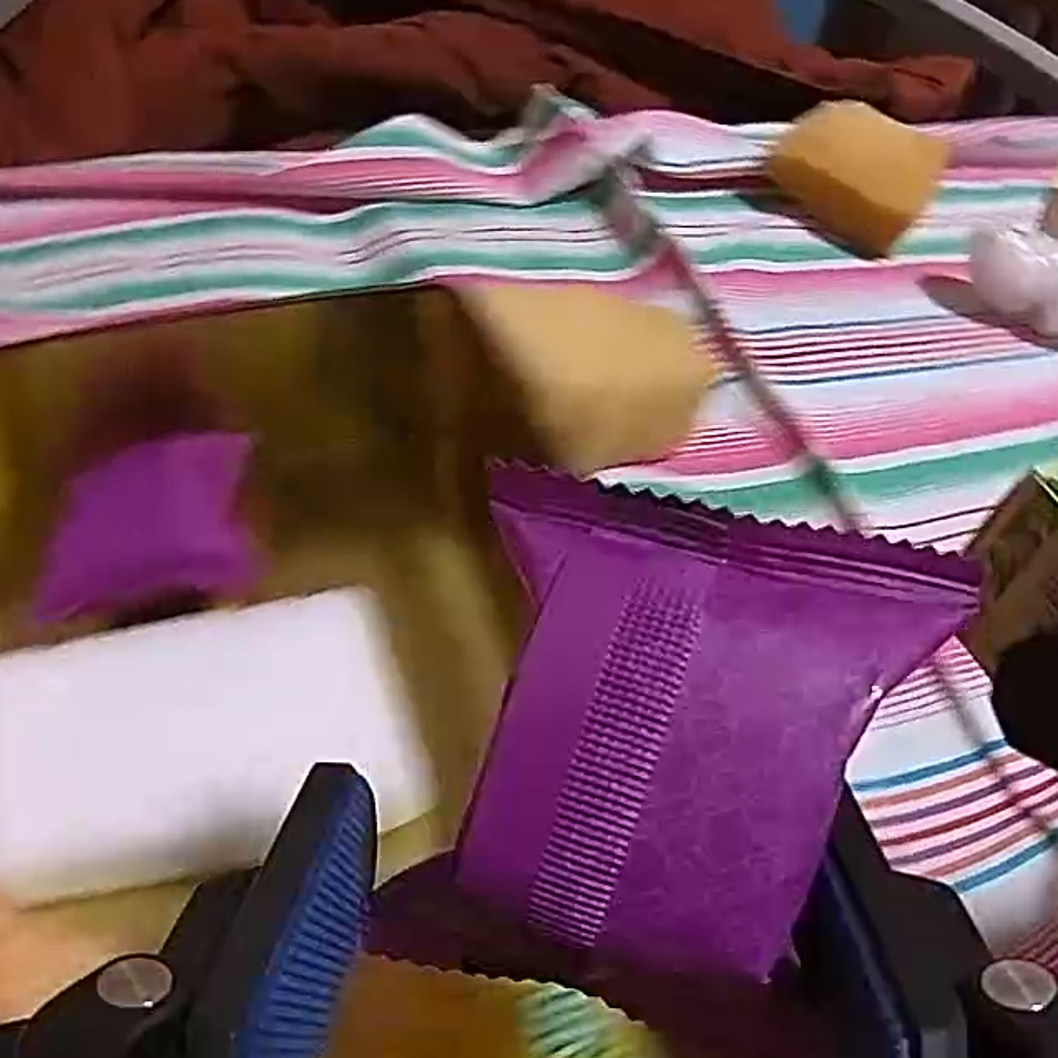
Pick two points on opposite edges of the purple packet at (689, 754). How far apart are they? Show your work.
Actual size ≈ 4.8 cm
Edge pixels: (647, 968), (737, 517)
Size in pixels = √((737 − 647)² + (968 − 517)²) = 460 px
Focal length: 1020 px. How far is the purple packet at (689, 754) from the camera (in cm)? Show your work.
Distance = focal length × actual size / size in pixels = 1020 × 4.8 / 460 = 10.6 cm
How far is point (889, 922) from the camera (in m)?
0.086
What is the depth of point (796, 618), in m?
0.104
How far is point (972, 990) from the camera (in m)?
0.075
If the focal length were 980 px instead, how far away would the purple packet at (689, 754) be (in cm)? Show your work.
Distance = focal length × actual size / size in pixels = 980 × 4.8 / 460 = 10.2 cm
